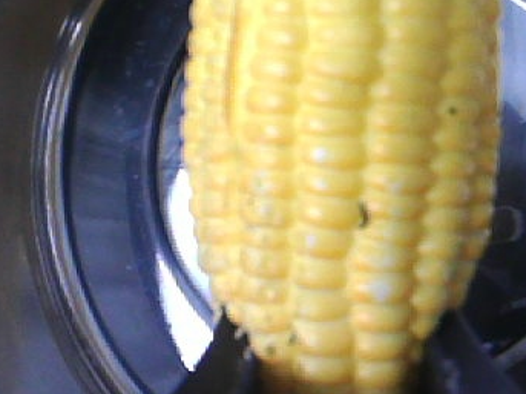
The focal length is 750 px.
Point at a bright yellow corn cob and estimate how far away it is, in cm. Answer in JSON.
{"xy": [342, 117], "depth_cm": 8.4}
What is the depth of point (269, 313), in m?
0.088
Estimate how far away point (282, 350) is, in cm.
8.8
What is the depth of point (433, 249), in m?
0.088
